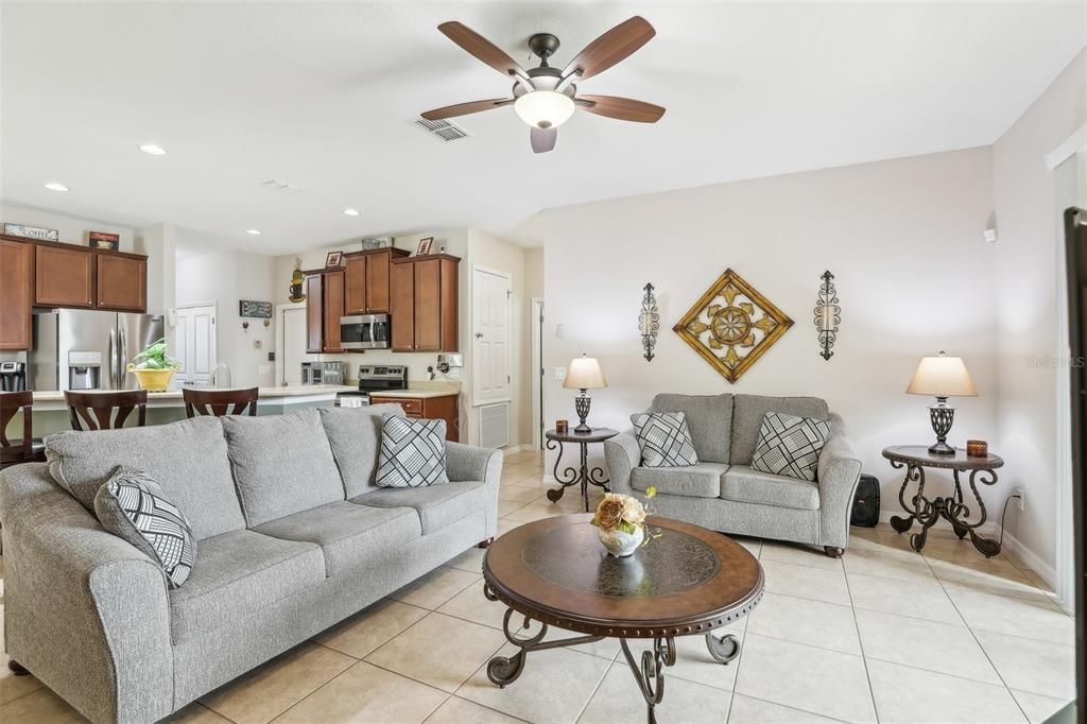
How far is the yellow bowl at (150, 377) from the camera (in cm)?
383.0
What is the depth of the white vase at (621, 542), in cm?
206.4
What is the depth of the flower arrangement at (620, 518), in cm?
203.3
